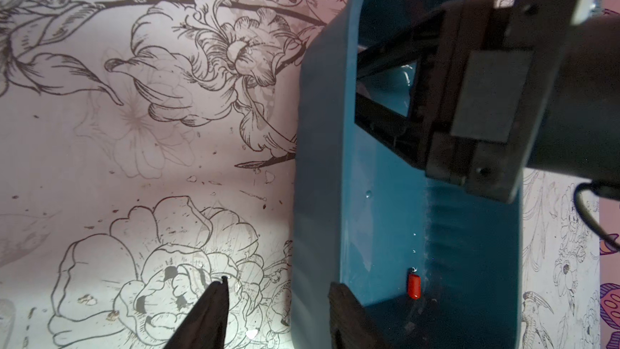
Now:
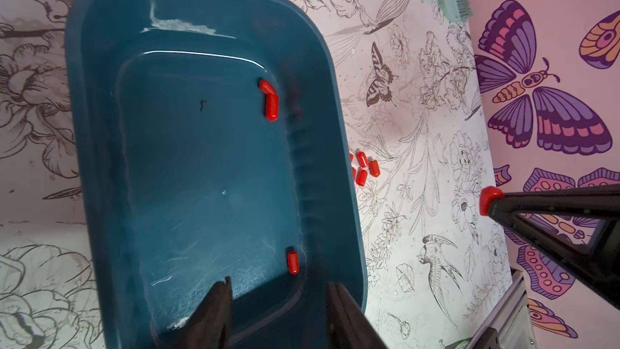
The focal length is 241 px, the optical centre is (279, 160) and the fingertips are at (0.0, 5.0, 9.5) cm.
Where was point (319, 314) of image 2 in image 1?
out of view
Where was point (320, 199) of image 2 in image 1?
[462, 227]
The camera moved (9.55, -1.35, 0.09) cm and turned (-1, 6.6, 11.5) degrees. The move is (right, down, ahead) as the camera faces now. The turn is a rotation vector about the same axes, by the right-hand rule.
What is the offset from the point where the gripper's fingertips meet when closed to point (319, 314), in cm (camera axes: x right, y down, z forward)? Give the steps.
In image 1: out of view, so can't triangulate
Depth by eye: about 20.4 cm
Right of the camera: about 3.4 cm
Down from the camera: about 12.3 cm
Offset = (right, down, depth) - fingertips = (3.4, 12.3, 20.4) - (0.0, 5.0, 9.5) = (3.4, 7.3, 10.9) cm
Between the fingers? no
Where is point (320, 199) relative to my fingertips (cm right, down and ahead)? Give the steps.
In image 1: (462, 227)
Lens distortion: small
Corrected for the turn = (462, 227) rotated by (1, -6.6, -11.5) degrees = (429, 185)
Parallax in x = 429 - 320 = 109 px
Pixels from centre = 429 - 279 = 150 px
Depth = (focal length * move right - pixels from centre * move ahead) / parallax = (241 * 9.55 - 150 * 0.09) / 109 = (2301.55 - 13.5) / 109 = 2288.05 / 109 = 21.0 cm
Right of the camera: about 3.6 cm
Down from the camera: about 3.1 cm
Offset = (right, down, depth) - fingertips = (3.6, 3.1, 21.0) - (0.0, 5.0, 9.5) = (3.6, -1.9, 11.5) cm
Between the fingers? no
